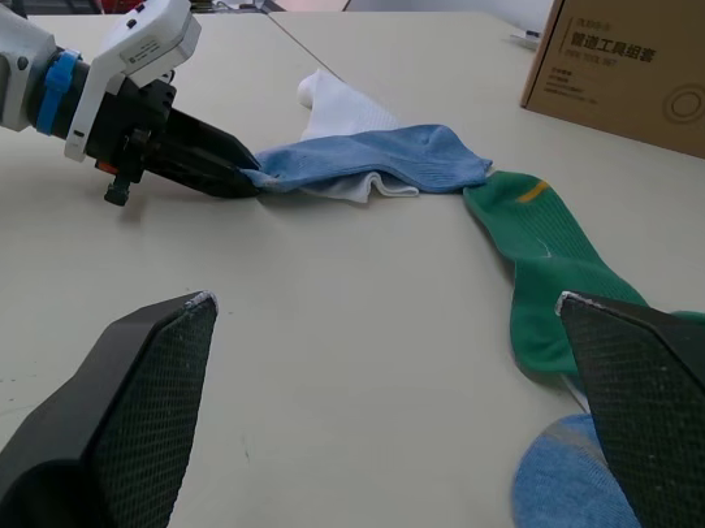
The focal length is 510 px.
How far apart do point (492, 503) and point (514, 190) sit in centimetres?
24.4

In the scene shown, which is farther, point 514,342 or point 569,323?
point 514,342

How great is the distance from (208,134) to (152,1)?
8.3cm

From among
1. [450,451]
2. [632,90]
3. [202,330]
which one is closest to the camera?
[202,330]

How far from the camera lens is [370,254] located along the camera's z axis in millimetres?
311

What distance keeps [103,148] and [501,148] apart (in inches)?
12.76

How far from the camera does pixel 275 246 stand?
0.303 m

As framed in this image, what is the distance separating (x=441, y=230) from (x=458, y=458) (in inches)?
6.49

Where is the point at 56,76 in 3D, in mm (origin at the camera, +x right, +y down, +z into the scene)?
(-167, -106, 280)

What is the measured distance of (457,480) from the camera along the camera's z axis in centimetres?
20.4

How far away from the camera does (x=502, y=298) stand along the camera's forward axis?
0.294m

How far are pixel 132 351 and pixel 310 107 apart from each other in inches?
16.81

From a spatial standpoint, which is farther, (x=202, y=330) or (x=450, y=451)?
(x=450, y=451)

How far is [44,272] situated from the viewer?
26.3cm

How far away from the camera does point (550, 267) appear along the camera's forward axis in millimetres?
286

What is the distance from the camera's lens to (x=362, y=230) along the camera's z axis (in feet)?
1.078

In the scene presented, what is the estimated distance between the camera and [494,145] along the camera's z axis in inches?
18.11

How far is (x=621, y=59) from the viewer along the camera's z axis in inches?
19.22

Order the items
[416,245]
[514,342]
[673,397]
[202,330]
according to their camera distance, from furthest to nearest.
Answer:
[416,245] > [514,342] > [202,330] > [673,397]

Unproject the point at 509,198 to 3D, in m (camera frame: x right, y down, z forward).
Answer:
(0.116, -0.048, 0.377)

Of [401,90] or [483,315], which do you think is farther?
[401,90]

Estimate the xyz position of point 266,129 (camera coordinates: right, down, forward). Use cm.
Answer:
(-7.2, -11.2, 42.3)

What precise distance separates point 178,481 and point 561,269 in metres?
0.252
